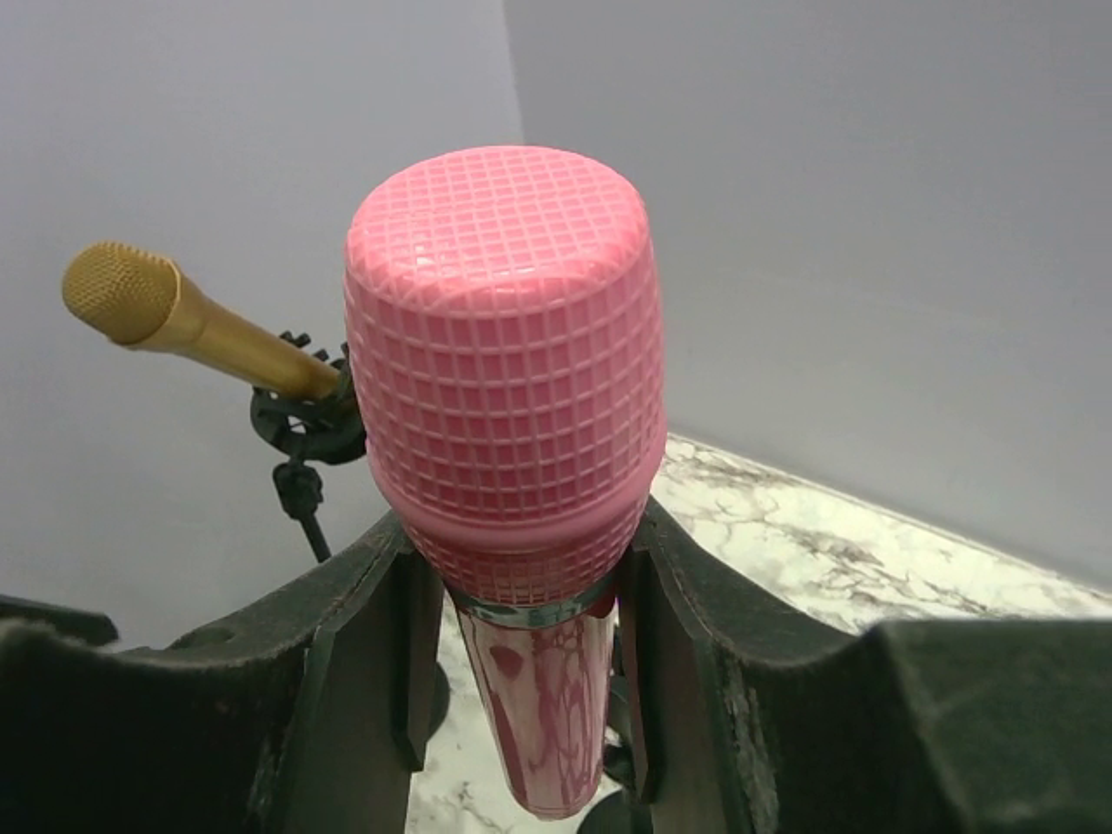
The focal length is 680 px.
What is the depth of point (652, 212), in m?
0.74
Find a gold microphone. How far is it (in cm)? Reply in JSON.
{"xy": [125, 291], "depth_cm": 31.2}
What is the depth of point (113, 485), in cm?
54.9
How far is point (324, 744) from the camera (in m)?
0.07
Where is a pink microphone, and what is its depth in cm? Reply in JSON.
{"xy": [504, 294], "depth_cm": 6.8}
